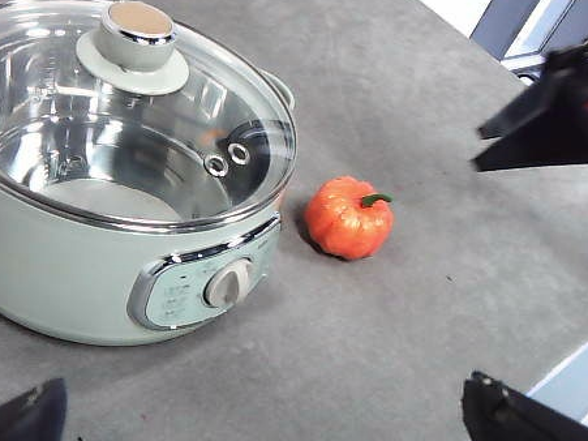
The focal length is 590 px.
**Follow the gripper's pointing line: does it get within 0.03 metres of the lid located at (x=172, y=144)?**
no

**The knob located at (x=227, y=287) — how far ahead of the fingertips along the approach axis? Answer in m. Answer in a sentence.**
For the fingertips to be even with the knob located at (x=227, y=287), the arm must advance 0.246 metres.

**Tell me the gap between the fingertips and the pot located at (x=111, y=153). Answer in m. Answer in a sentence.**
Distance from the claw tips to the pot located at (x=111, y=153) is estimated at 0.412 metres.

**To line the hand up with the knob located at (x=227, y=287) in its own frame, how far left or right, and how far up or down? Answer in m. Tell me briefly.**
Move 0.026 metres to the left and 0.072 metres down.

